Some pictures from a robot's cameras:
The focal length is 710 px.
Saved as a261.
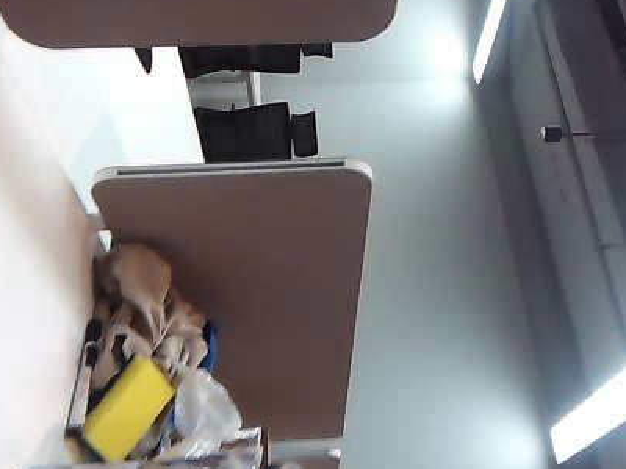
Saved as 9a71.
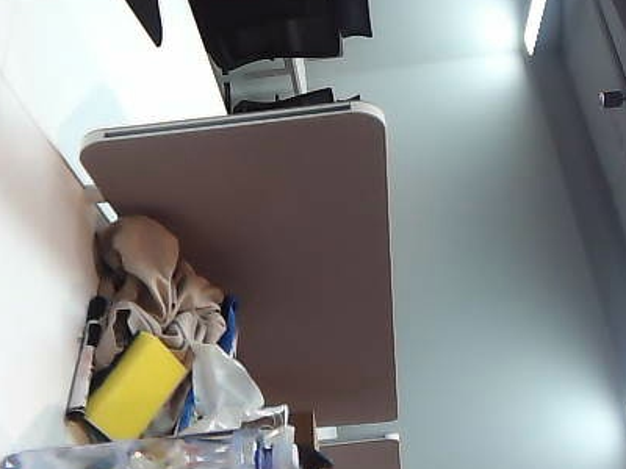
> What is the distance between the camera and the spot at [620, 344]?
4.87 meters.
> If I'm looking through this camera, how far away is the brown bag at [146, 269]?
0.79 meters.
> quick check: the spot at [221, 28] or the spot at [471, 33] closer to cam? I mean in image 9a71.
The spot at [221, 28].
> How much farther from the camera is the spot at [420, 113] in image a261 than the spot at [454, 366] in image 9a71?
1.18 meters.
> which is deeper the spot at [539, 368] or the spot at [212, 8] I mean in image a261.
The spot at [539, 368].
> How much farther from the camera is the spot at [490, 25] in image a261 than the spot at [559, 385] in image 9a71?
0.97 meters.
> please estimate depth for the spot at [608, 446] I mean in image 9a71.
4.63 meters.
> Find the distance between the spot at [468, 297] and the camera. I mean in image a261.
5.36 meters.
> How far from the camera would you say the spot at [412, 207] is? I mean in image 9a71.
5.52 meters.
